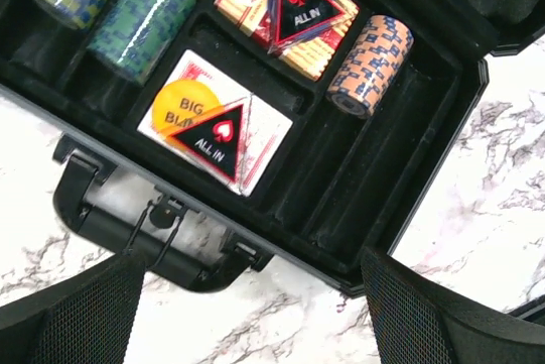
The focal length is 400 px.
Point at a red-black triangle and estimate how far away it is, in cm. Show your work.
Pixel: (202, 139)
Opposite edges: (170, 135), (239, 142)
Size in pixels = sqrt((239 - 170)**2 + (142 - 135)**2) = 69 px
True size ~ 4.7 cm
Distance = focal length * true size / size in pixels = 400 * 4.7 / 69 = 27.2 cm
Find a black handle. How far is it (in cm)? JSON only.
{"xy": [87, 220], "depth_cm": 26.6}
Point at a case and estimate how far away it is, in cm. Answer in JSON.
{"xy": [342, 188], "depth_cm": 32.6}
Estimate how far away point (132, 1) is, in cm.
23.9
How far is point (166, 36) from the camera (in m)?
0.253
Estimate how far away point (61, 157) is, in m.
0.239
